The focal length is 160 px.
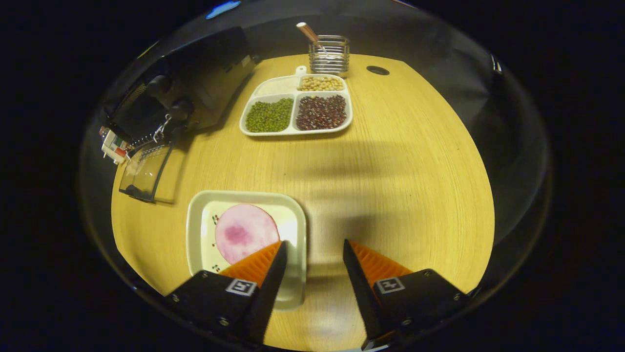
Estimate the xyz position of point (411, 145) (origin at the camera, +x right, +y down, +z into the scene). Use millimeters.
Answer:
(130, -50, 173)

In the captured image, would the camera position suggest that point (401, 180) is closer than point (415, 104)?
Yes

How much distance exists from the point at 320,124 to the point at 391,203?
13.3 cm

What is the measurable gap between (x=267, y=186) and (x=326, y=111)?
0.13 meters

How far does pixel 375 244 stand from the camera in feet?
0.45

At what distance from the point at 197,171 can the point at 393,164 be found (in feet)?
0.89

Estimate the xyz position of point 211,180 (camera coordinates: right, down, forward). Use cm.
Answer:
(-13.8, 0.2, 17.9)

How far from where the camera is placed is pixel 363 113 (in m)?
0.20

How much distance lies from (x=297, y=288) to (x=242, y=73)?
419 millimetres

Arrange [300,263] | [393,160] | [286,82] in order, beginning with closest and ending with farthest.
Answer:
1. [300,263]
2. [393,160]
3. [286,82]

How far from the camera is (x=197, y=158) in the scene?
0.20 m

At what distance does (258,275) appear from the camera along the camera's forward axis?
0.08 meters

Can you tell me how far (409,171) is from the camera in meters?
0.16

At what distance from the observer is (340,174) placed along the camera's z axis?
16.7 cm

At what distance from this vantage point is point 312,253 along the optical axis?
0.455 ft

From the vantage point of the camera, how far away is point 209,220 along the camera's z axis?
0.515ft

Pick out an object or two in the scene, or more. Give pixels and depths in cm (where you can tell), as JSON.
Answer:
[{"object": "oven", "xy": [195, 82]}, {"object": "round pink food slice", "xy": [241, 233], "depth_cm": 14.5}, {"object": "wire utensil holder", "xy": [328, 51]}, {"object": "cream square plate", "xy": [198, 234], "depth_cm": 14.7}]
